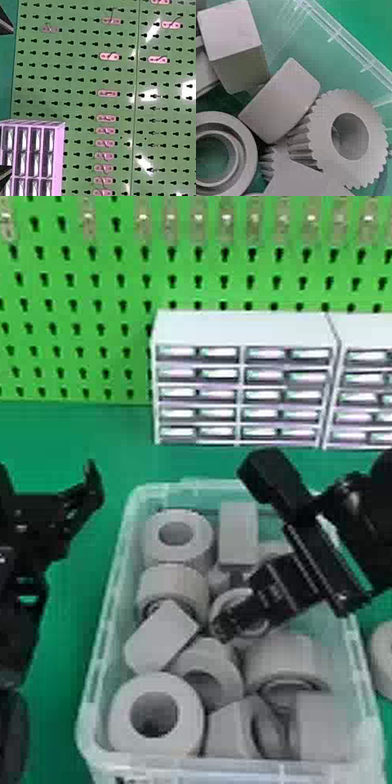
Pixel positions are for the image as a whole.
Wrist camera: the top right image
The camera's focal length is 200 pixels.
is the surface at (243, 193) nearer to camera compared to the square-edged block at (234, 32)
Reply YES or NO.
NO
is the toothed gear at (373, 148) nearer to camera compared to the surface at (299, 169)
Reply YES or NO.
NO
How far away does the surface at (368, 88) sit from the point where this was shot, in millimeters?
~235 mm
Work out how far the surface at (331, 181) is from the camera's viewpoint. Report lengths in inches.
~6.1 in
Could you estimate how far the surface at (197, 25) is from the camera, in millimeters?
~223 mm
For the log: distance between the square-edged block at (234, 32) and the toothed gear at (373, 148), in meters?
~0.189 m
